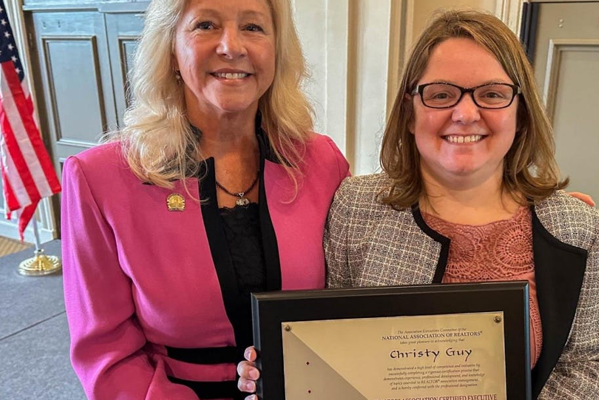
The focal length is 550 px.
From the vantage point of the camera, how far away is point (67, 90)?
14.0 ft

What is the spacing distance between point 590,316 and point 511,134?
37 cm

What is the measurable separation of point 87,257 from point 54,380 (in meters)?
2.06

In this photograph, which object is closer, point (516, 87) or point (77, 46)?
point (516, 87)

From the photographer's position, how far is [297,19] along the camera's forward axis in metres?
2.80

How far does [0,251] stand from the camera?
4.55 metres

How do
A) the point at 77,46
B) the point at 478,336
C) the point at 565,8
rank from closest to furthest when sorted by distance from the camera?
1. the point at 478,336
2. the point at 565,8
3. the point at 77,46

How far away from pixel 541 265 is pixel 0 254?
4.50 metres

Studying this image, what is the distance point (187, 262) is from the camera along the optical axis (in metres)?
1.09

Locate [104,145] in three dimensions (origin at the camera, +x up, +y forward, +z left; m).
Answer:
(0.11, 1.17, 0.40)

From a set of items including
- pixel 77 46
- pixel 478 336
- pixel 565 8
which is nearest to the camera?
pixel 478 336

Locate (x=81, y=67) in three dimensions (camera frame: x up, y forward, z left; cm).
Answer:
(96, 413, 157)

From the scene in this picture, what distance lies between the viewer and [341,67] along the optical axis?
2690 mm

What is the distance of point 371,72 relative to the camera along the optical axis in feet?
8.65

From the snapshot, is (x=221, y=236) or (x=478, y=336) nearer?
(x=478, y=336)

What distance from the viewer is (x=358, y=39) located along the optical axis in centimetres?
264

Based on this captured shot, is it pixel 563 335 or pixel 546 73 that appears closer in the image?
pixel 563 335

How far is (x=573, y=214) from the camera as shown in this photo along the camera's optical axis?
1.01 meters

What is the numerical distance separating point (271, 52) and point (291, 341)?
1.99ft

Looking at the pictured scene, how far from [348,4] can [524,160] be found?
1738 mm

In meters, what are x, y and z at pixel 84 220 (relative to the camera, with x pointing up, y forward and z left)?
(-0.04, 1.05, 0.40)

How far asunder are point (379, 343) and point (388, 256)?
207 millimetres

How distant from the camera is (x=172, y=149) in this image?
1.13m
